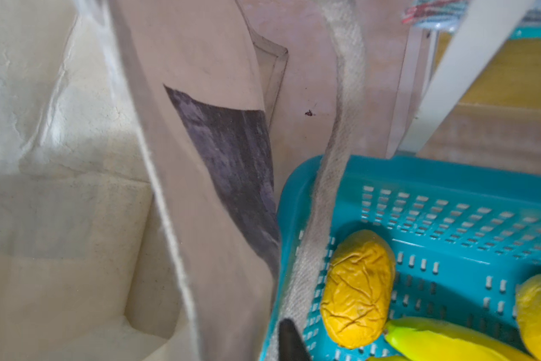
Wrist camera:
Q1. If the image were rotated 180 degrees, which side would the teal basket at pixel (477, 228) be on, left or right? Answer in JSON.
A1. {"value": "left"}

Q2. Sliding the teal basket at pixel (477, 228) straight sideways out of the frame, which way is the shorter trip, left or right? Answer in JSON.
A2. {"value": "right"}

